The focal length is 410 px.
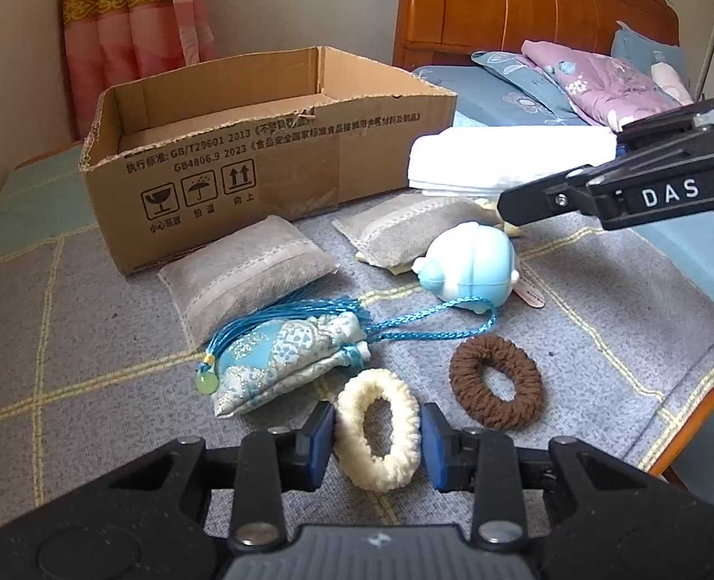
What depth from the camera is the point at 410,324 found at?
219 millimetres

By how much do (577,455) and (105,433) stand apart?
189 millimetres

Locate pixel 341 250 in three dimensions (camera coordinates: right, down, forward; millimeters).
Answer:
(-10, -25, 260)

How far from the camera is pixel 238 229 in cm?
26.0

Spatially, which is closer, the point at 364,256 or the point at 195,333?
the point at 195,333

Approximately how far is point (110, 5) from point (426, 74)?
2.885 ft

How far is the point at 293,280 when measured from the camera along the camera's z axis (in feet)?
0.713

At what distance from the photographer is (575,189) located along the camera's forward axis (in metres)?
0.154

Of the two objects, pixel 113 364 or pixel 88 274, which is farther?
pixel 88 274

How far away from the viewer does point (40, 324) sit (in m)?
0.204

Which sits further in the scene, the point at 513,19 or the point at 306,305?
the point at 513,19

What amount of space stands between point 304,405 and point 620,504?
0.143 metres

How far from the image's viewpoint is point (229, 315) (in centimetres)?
20.5

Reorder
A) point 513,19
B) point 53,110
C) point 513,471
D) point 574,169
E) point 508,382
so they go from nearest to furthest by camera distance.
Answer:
point 513,471
point 574,169
point 508,382
point 53,110
point 513,19

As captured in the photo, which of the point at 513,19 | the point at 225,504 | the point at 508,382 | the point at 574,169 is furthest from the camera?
the point at 513,19

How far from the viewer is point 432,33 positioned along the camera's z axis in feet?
3.607

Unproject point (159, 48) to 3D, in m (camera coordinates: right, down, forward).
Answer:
(-0.411, -0.501, 0.681)

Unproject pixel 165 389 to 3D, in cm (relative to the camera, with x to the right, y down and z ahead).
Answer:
(-9.3, 4.7, 18.1)

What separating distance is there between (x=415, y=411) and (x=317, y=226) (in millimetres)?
162

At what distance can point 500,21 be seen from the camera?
1.145m

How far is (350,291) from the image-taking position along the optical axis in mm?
234

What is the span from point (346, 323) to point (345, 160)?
5.11 inches

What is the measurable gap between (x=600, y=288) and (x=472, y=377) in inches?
5.41
